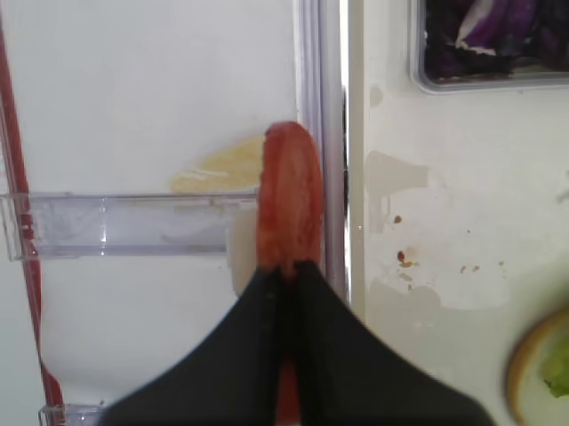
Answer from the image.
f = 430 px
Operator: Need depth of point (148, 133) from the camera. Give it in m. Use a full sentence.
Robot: From the viewpoint of this photo, point (148, 133) is 0.232m away.
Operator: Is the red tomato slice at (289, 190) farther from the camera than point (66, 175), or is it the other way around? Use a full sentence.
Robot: Between the red tomato slice at (289, 190) and point (66, 175), the one lying at greater depth is point (66, 175).
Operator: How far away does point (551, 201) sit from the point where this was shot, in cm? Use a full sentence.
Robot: From the lens, point (551, 201) is about 21.3cm away.
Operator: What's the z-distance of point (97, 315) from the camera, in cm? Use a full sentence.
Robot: The camera is separated from point (97, 315) by 25.8cm.
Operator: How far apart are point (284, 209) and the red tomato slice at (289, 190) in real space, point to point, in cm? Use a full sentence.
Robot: As the crow flies, point (284, 209) to the red tomato slice at (289, 190) is 0.6cm.
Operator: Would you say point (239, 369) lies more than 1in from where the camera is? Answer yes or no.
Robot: Yes
